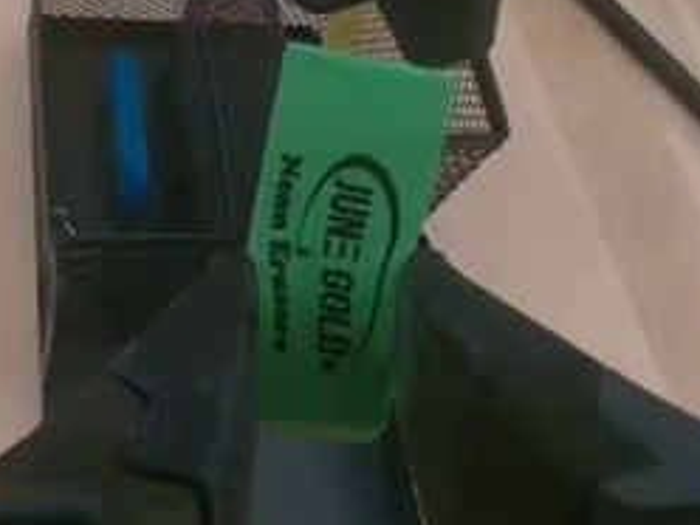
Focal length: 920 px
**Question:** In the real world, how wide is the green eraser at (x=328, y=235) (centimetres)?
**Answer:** Best guess: 1.7 cm.

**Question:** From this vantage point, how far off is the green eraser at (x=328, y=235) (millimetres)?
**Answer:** The green eraser at (x=328, y=235) sits about 99 mm away.

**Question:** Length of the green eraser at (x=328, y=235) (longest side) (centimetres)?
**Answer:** My estimate is 4.1 cm.

